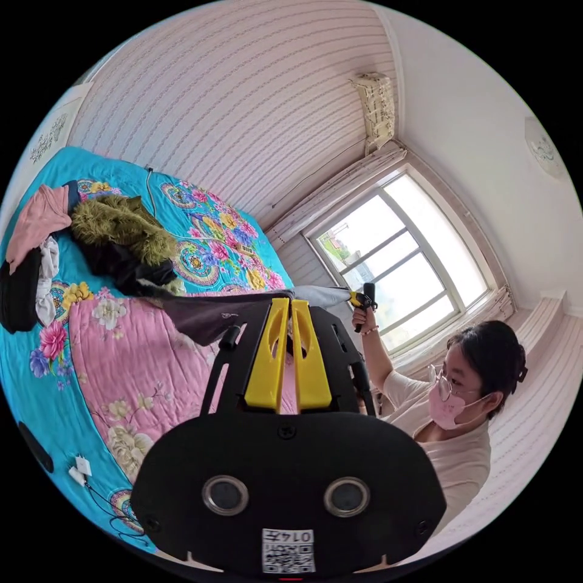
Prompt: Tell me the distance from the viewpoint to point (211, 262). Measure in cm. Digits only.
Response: 89.6

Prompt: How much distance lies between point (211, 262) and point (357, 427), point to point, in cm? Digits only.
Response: 100.9

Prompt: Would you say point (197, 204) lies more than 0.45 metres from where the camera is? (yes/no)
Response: Yes

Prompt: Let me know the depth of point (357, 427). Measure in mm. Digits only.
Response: 45

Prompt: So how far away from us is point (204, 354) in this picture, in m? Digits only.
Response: 0.583

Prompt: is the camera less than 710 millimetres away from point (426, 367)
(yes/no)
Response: No

